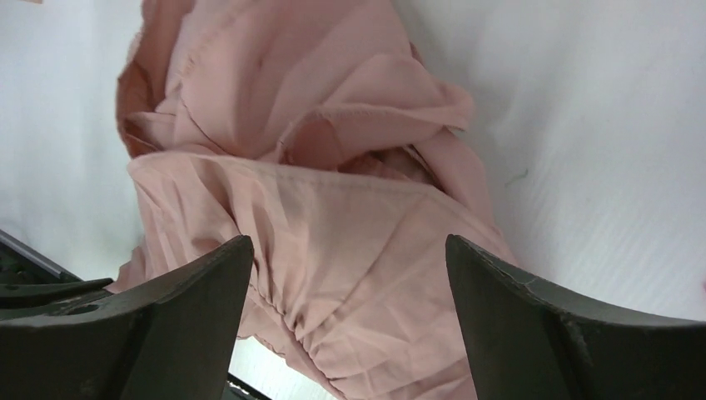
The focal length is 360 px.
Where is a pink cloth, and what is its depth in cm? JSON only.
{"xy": [287, 112], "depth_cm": 17.2}
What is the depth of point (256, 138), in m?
0.172
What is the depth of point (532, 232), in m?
0.235
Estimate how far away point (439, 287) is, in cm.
19.0
